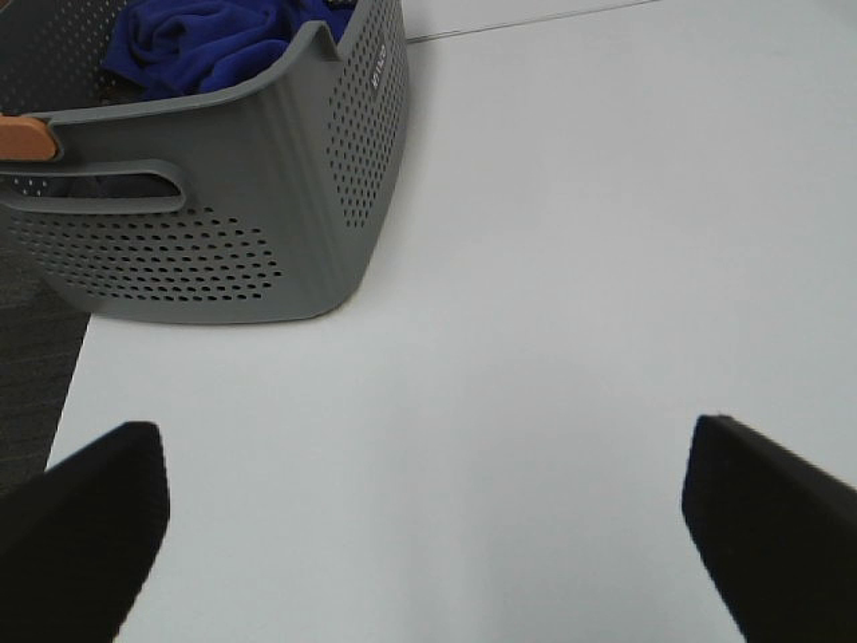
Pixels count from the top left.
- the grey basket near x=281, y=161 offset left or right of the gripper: 7 cm to the left.
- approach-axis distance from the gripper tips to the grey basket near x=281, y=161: 26 cm.
